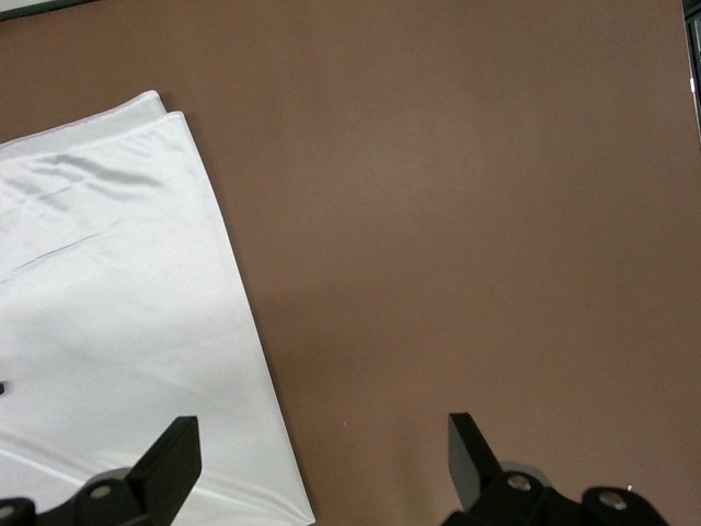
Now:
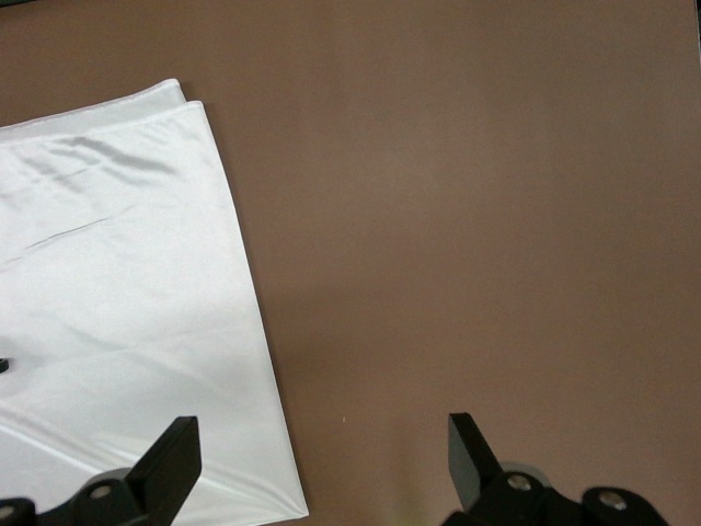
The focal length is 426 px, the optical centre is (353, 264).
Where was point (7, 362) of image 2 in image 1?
[2, 385]
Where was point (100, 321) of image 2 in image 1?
[94, 339]
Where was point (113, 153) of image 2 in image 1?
[96, 169]
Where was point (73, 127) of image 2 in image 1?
[55, 145]
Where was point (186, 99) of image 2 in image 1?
[167, 110]
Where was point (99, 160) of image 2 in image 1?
[82, 177]
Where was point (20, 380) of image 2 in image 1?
[17, 403]
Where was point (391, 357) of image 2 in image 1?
[389, 359]
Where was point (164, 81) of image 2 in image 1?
[143, 93]
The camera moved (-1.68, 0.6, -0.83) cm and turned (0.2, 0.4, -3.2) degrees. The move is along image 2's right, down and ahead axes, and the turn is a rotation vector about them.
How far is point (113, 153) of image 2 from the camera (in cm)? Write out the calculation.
Match in image 1: (96, 169)
Lens distortion: small
Without the rotation = (96, 169) rotated by (-0.2, -0.4, 3.2) degrees = (98, 156)
Disparity in x = 98 − 113 = -15 px
Pixels from centre = 98 − 353 = -255 px
Depth = (focal length × move right − pixels from centre × move ahead) / disparity = (426 × (-1.68) − (-255) × (-0.83)) / (-15) = (-715.68 − 211.65) / (-15) = -927.33 / (-15) = 61.8 cm
